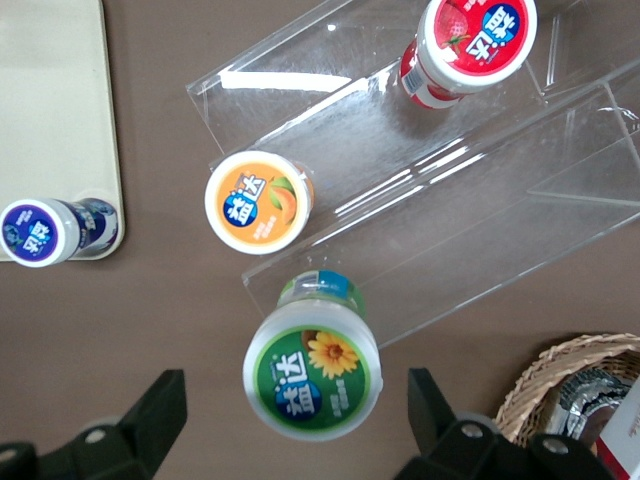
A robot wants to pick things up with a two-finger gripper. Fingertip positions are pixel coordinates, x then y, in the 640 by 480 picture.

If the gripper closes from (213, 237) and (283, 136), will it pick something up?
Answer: Yes

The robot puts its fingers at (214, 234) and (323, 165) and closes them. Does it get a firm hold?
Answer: Yes

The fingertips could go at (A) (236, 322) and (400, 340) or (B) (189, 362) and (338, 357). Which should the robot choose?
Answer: A

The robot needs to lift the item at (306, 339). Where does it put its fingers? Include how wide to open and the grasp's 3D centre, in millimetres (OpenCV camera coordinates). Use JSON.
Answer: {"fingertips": [[232, 337], [400, 362]], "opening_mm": 77, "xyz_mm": [-4, 49, 174]}

